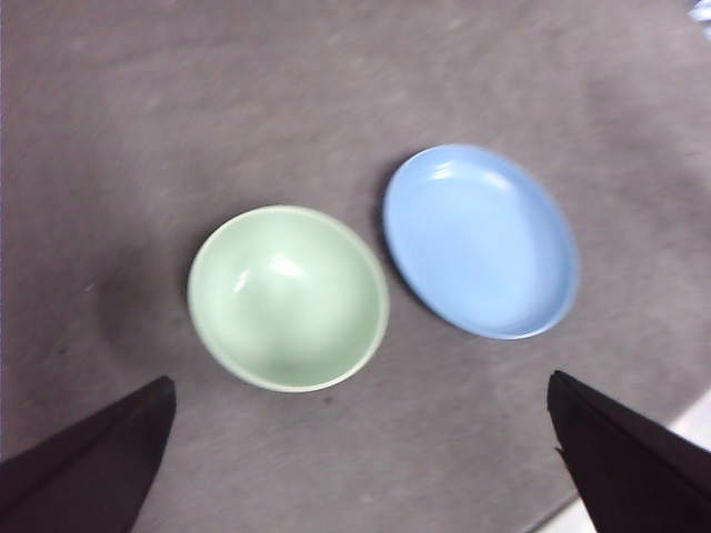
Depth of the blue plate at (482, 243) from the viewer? 490 mm
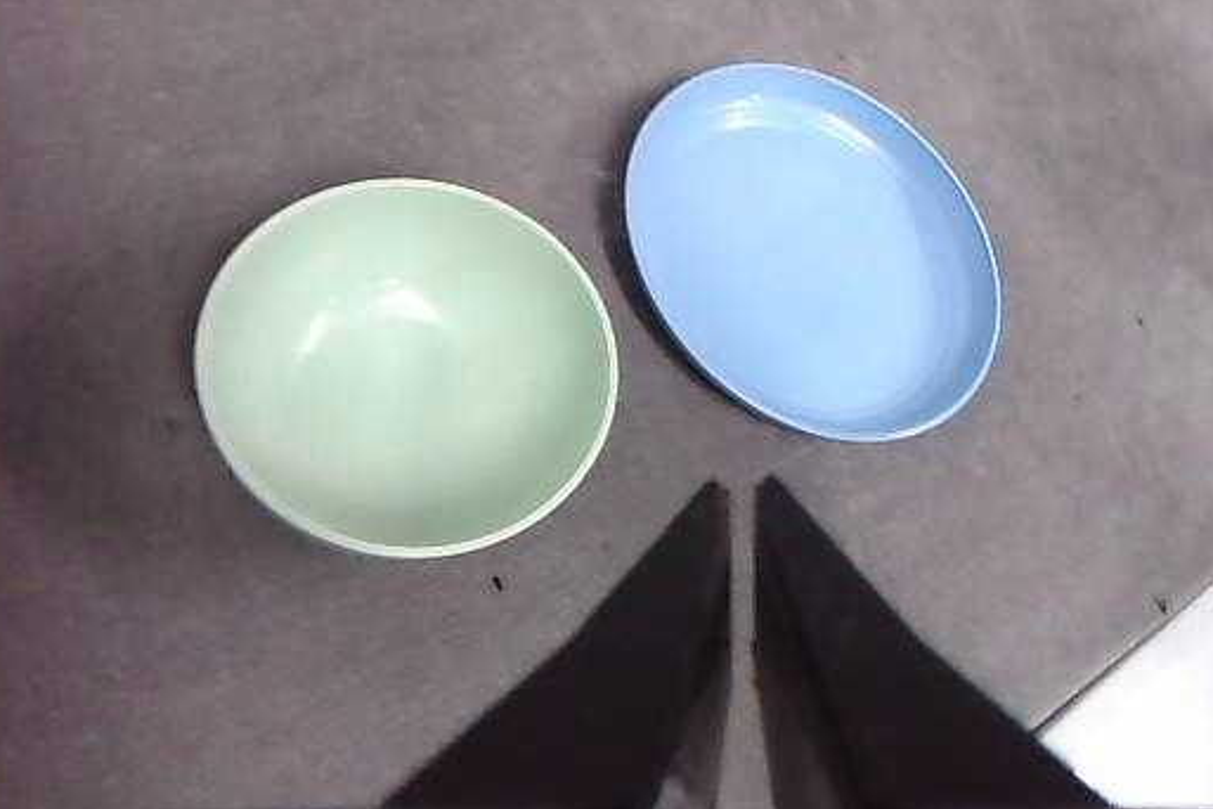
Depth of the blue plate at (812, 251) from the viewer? 524 mm
